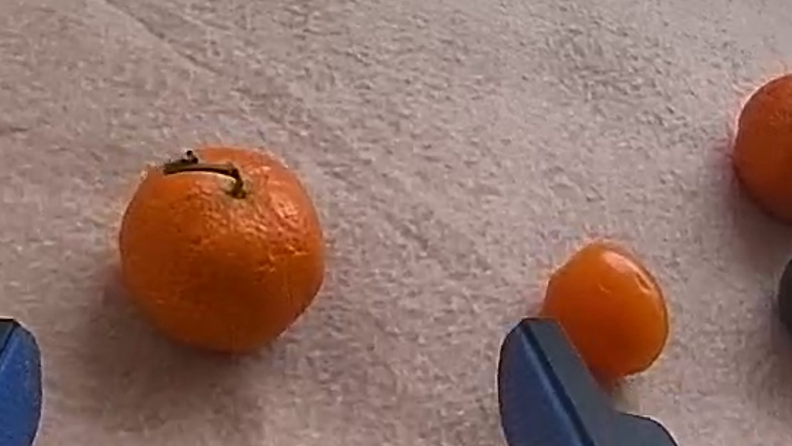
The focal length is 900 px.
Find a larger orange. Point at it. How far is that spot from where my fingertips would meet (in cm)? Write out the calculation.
Where the fingertips would meet: at (271, 337), depth ~ 13.1 cm
Larger orange: at (218, 234), depth ~ 14.8 cm
Ahead = object depth - fingertip depth = 14.8 - 13.1 = 1.7 cm
Right of the fingertips ~ -0.9 cm
Down from the fingertips ~ -1.3 cm
Distance = sqrt(ahead**2 + right**2 + down**2) = sqrt(1.7**2 + (-0.9)**2 + (-1.3)**2) = 2.3 cm
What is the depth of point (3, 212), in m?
0.169
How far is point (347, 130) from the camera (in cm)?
20.4
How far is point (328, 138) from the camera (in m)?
0.202
